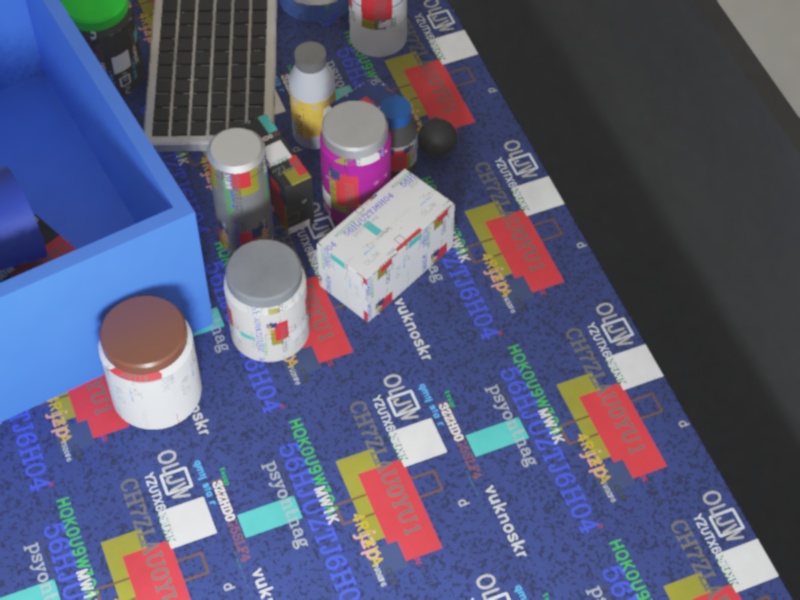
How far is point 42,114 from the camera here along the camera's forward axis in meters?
1.683

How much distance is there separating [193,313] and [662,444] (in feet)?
1.440

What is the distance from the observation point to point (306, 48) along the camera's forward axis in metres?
1.582

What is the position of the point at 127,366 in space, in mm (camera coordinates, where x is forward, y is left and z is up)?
(1393, 229, -56)

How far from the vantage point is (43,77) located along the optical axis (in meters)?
1.712

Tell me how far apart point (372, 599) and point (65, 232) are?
0.485m

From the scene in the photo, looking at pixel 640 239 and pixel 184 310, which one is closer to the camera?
pixel 184 310

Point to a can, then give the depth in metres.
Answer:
(240,187), 1.494 metres

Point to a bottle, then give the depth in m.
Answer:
(401, 134), 1.586 m

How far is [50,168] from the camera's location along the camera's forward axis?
164.3 cm

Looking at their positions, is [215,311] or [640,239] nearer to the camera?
[215,311]

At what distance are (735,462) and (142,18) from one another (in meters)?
0.787

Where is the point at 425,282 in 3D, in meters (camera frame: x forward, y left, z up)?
(1.568, -0.024, 0.017)

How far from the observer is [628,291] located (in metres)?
1.903

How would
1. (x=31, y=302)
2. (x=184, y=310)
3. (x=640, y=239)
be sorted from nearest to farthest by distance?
1. (x=31, y=302)
2. (x=184, y=310)
3. (x=640, y=239)

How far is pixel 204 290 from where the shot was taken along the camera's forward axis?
1494 mm

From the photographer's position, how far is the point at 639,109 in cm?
170.4

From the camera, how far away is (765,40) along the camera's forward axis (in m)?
2.652

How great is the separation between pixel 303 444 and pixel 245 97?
400 millimetres
